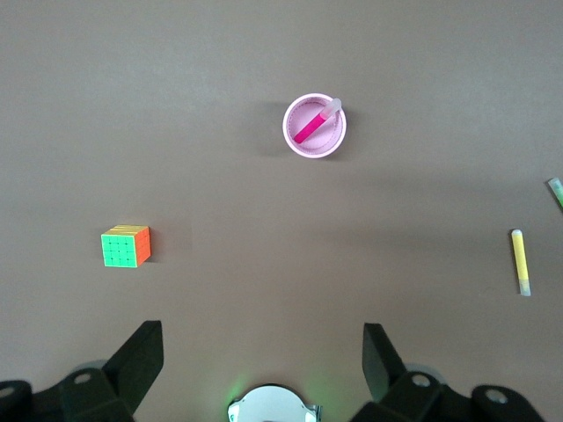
Tell me how far into the scene the spot at pixel [496, 156] sits, measured from the camera. Round it.
Around 23 inches.

I'm wondering how far the spot at pixel [106, 307] is from the spot at pixel [27, 30]. Round it.
Around 20 inches.

How far from the camera would you say the spot at pixel [101, 385] is? Round it.
Around 4 inches.

Could you check if the spot at pixel [106, 307] is closer to the camera than 40 inches? Reply YES or NO.
YES.

For this image, determine the depth of the spot at pixel [163, 82]. Round it.
Around 22 inches.

Now find how far the spot at pixel [101, 385] is from the spot at pixel [98, 236]. Round it.
Around 24 inches.

Please tell me the depth of the spot at pixel [98, 236] as seen from the camera. Round it.
Around 25 inches.

